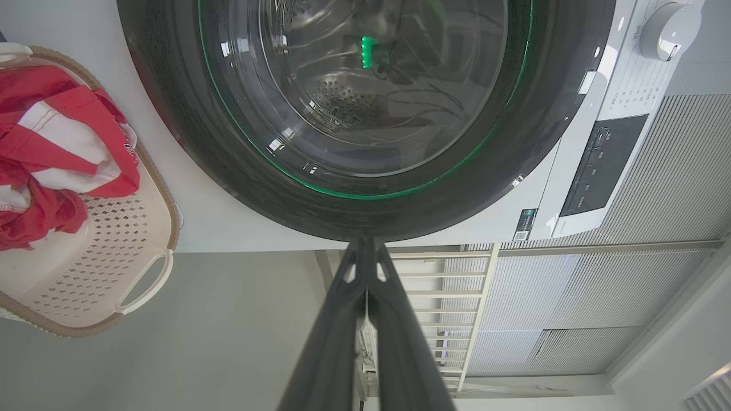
true distance the basket @ x=114, y=245 to pixel x=407, y=84 - 20.4 inches
true distance pixel x=69, y=103 to pixel x=105, y=244 - 9.6 inches
true distance pixel x=374, y=205 to pixel x=120, y=249 - 16.2 inches
true distance pixel x=75, y=43 to pixel x=434, y=153 - 20.1 inches
